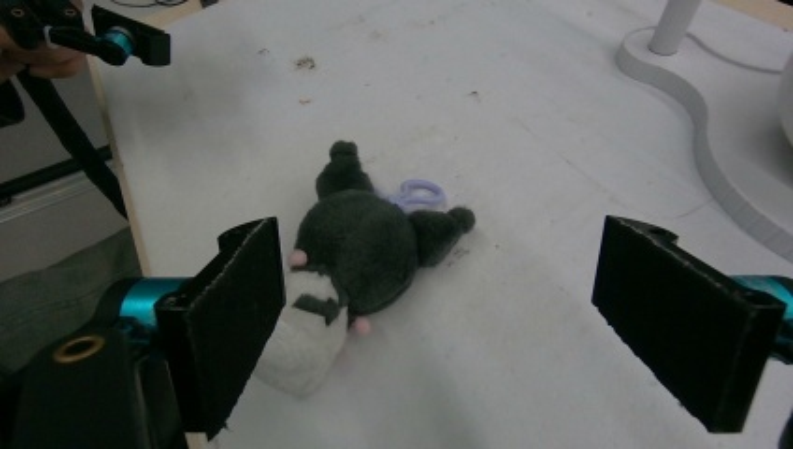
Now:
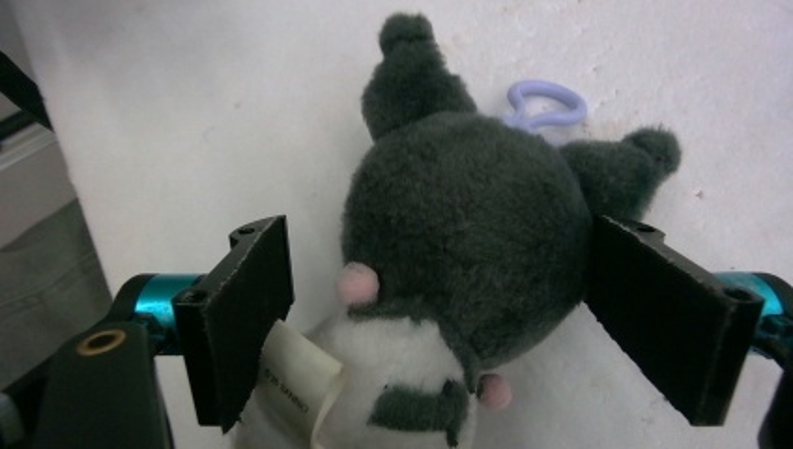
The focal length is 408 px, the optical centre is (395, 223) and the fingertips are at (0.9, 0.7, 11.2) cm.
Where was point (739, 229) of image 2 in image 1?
[512, 264]
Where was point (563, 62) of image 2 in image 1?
[439, 171]
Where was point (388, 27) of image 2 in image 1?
[334, 146]
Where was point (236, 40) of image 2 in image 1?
[252, 140]
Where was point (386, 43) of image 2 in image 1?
[331, 154]
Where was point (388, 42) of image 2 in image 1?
[332, 153]
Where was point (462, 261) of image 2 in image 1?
[343, 250]
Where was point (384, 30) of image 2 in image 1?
[332, 148]
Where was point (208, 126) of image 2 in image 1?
[227, 190]
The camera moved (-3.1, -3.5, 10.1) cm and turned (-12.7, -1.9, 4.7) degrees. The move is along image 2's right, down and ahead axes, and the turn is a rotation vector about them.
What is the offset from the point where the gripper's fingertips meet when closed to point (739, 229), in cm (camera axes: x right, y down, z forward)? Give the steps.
Match in image 1: (512, 264)
Lens distortion: small
Corrected for the turn = (512, 264) rotated by (12.7, 1.9, -4.7) degrees = (527, 163)
Disparity in x = 527 - 739 = -212 px
Pixels from centre = 527 - 395 = 132 px
Depth = (focal length * move right - pixels from centre * move ahead) / disparity = (408 * (-3.1) - 132 * 10.1) / (-212) = (-1264.8 - 1333.2) / (-212) = -2598 / (-212) = 12.3 cm
Right of the camera = (x - centre x) * depth / focal length = (739 - 395) * 12.3 / 408 = 10.4 cm
Down from the camera = (y - centre y) * depth / focal length = (229 - 223) * 12.3 / 408 = 0.2 cm
From the fingertips = (right, down, depth) - fingertips = (10.4, 0.2, 12.3) - (0.9, 0.7, 11.2) = (9.5, -0.5, 1.1) cm
Would the fingertips close on that exact spot? no
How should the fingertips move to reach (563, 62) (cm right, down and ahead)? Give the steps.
Match in image 1: (439, 171)
Lens distortion: small
Corrected for the turn = (439, 171) rotated by (12.7, 1.9, -4.7) degrees = (447, 70)
Disparity in x = 447 - 563 = -116 px
Pixels from centre = 447 - 395 = 52 px
Depth = (focal length * move right - pixels from centre * move ahead) / disparity = (408 * (-3.1) - 52 * 10.1) / (-116) = (-1264.8 - 525.2) / (-116) = -1790 / (-116) = 15.4 cm
Right of the camera = (x - centre x) * depth / focal length = (563 - 395) * 15.4 / 408 = 6.3 cm
Down from the camera = (y - centre y) * depth / focal length = (62 - 223) * 15.4 / 408 = -6.1 cm
From the fingertips = (right, down, depth) - fingertips = (6.3, -6.1, 15.4) - (0.9, 0.7, 11.2) = (5.4, -6.8, 4.2) cm
Would the fingertips close on that exact spot? no
